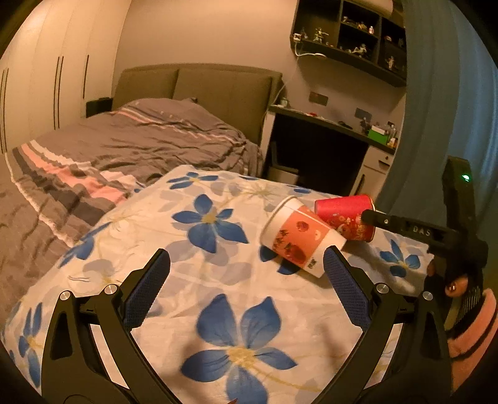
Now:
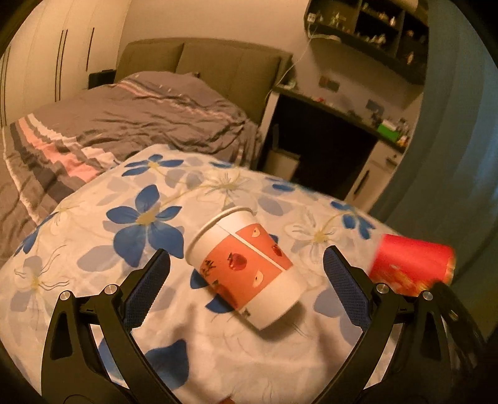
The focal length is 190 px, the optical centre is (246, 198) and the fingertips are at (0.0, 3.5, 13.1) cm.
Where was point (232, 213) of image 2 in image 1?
[291, 199]
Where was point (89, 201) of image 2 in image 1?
[147, 209]
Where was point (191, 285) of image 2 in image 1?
[261, 259]
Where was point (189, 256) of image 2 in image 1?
[263, 234]
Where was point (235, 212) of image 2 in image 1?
[292, 198]
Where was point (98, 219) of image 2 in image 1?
[165, 222]
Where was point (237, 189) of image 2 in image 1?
[270, 194]
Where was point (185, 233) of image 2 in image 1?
[244, 226]
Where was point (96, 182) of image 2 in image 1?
[144, 195]
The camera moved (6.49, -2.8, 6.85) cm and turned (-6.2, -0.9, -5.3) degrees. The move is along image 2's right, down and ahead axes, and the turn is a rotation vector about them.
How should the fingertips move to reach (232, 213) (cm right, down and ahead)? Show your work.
Match in image 1: (291, 199)
Lens distortion: small
Without the rotation = (291, 199) rotated by (6.2, 0.9, 5.3) degrees = (295, 183)
Shift in x = 295 - 232 = 63 px
Pixels from centre = 295 - 246 = 49 px
Depth = (focal length × move right - pixels from centre × move ahead) / shift = (190 × 6.49 - 49 × 6.85) / 63 = (1233.1 - 335.65) / 63 = 897.45 / 63 = 14.2 cm
Right of the camera = (x - centre x) × depth / focal length = (232 - 246) × 14.2 / 190 = -1.0 cm
Down from the camera = (y - centre y) × depth / focal length = (213 - 198) × 14.2 / 190 = 1.1 cm
Offset = (right, down, depth) - fingertips = (-1.0, 1.1, 14.2) - (0.0, 3.5, 13.1) = (-1.0, -2.4, 1.1) cm
If I closed now, would that point be between the fingertips? no
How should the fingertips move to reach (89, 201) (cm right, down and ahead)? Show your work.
Match in image 1: (147, 209)
Lens distortion: too large to triangulate
Estimated depth ≈ 18.3 cm
Right of the camera ≈ -20.4 cm
Down from the camera ≈ 0.4 cm
Offset = (right, down, depth) - fingertips = (-20.4, 0.4, 18.3) - (0.0, 3.5, 13.1) = (-20.4, -3.1, 5.2) cm
If I closed now, would that point be between the fingertips? no
